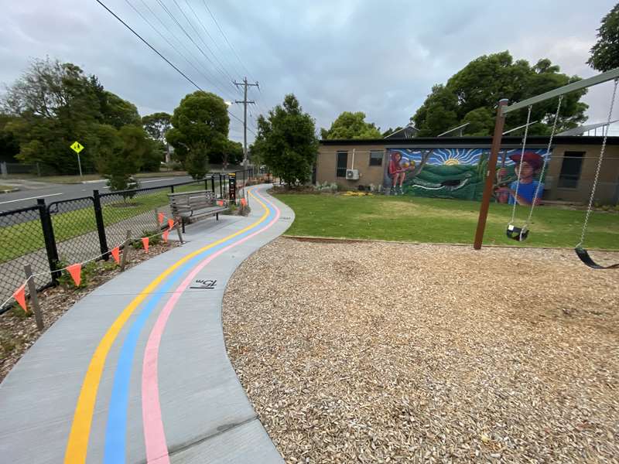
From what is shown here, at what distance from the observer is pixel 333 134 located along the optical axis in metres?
54.5

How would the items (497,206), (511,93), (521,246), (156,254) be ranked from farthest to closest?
(511,93), (497,206), (521,246), (156,254)

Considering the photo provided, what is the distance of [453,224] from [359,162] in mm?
12756

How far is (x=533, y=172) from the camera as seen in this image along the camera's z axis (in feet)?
56.4

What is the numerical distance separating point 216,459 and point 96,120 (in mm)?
42291

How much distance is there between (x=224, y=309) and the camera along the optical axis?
3.68 meters

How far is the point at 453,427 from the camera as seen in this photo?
80.8 inches

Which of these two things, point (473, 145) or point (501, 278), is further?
point (473, 145)

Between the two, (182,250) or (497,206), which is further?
(497,206)

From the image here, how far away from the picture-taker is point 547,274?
210 inches

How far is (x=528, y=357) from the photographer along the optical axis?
2895mm

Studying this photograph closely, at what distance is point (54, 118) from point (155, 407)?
40.2 meters

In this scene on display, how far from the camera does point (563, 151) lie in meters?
16.8

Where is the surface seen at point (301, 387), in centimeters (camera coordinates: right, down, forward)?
(-8, 144, 239)

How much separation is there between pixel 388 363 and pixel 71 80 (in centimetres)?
4247

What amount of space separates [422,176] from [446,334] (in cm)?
1883

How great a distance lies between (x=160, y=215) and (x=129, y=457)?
20.5ft

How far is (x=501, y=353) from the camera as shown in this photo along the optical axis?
297 cm

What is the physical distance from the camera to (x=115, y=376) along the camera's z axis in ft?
7.92

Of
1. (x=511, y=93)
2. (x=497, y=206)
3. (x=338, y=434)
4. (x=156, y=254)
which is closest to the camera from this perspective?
(x=338, y=434)

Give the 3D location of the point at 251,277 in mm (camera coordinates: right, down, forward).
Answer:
(-1079, 847, 4844)

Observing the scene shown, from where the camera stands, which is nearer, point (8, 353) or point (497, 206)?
point (8, 353)

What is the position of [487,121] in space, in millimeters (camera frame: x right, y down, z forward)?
(20863, -12898, 30281)
